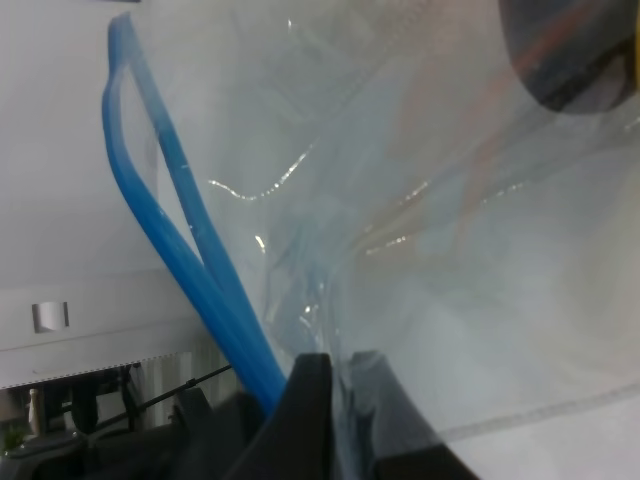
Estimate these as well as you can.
Does point column 30, row 76 or point column 19, row 276 sit farther from the camera? Answer in JSON.
=> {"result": "point column 19, row 276"}
Camera-to-point column 44, row 150 range (cm)? Answer in JSON.
=> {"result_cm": 87.9}
i need the depth for point column 150, row 436
Report lengths in cm. Answer in JSON.
=> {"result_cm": 65.1}
how far away is point column 121, row 226 from point column 44, row 30
Report lengths in cm. Answer in JSON.
=> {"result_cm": 32.8}
Tell which is farther away: point column 44, row 30 or point column 73, row 297. Answer in JSON.
=> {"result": "point column 73, row 297"}
What distance is point column 121, row 226 from the camera at (cm)? Answer in JSON.
=> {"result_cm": 100.3}
I'd like to know the distance between point column 150, row 436 and point column 30, row 76. Report lengths in cm. Answer in JSON.
=> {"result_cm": 50.4}
